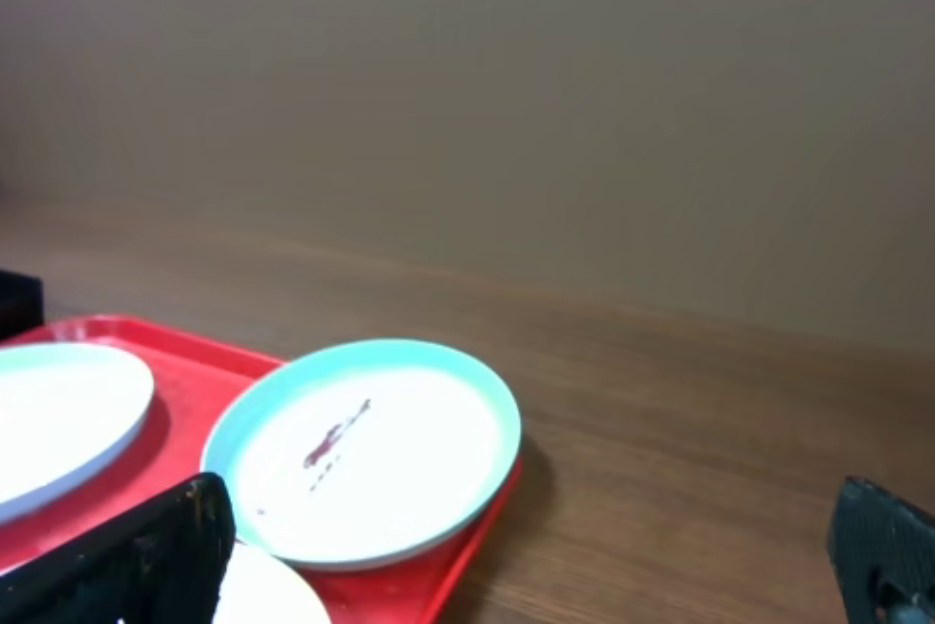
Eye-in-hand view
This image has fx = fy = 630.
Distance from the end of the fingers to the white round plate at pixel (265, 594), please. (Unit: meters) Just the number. 0.240
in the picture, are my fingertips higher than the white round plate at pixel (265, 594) yes
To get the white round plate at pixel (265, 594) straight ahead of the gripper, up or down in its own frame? down
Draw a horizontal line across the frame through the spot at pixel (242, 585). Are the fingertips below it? no
